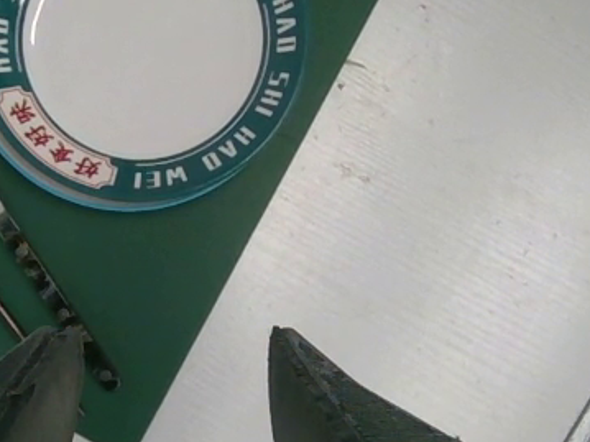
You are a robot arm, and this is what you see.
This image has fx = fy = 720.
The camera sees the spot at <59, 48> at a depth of 42.6 cm.
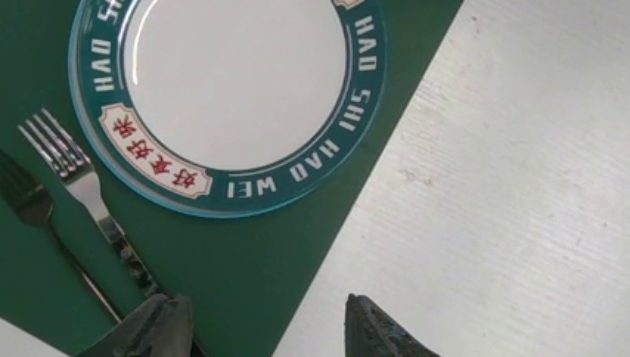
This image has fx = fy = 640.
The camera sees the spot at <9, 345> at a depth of 42.2 cm.
